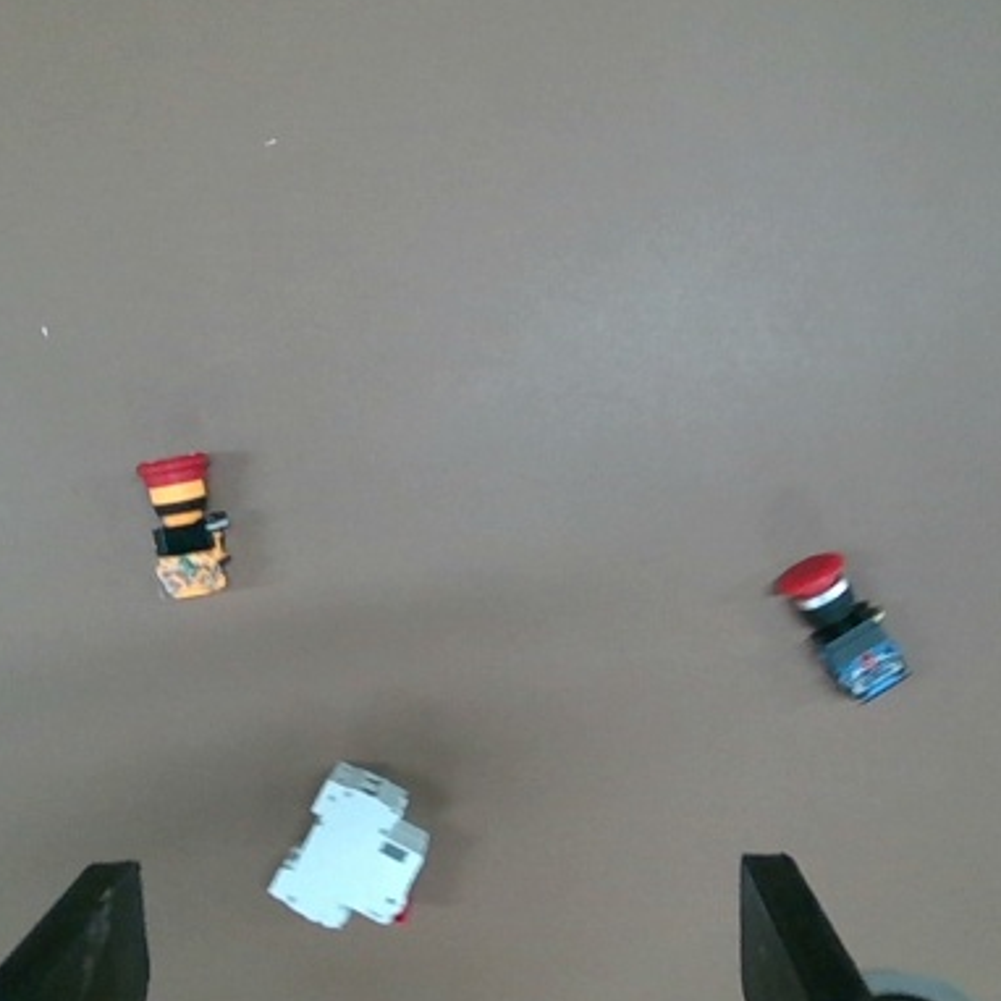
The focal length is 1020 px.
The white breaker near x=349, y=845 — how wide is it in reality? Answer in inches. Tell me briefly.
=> My estimate is 2.6 inches.
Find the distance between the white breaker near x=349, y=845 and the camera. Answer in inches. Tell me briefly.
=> It's roughly 21.7 inches from the lens.
